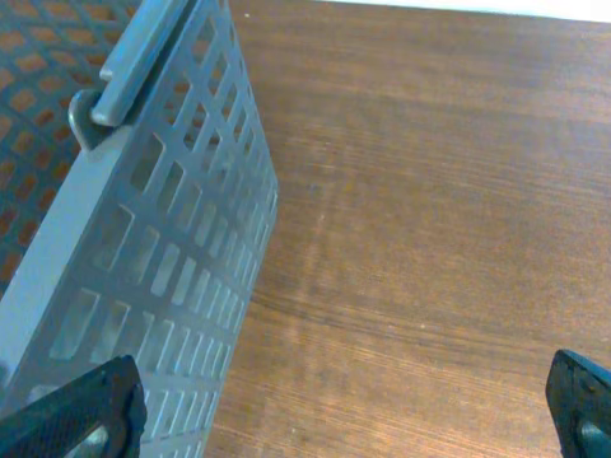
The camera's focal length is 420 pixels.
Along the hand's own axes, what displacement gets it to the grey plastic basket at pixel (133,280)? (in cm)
10 centimeters to the left / 3 centimeters down / 9 centimeters forward
